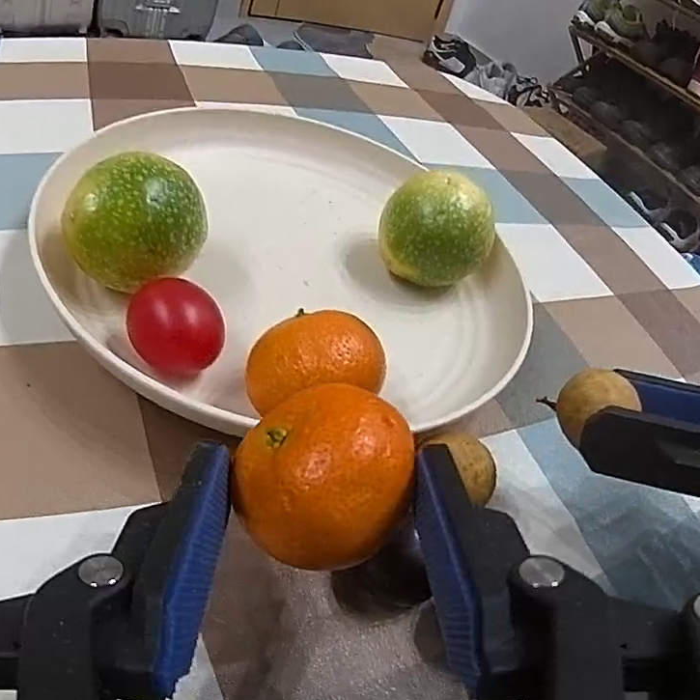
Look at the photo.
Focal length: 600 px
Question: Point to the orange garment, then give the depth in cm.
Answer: The camera can't see the orange garment from here.

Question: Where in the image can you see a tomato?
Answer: (176, 324)

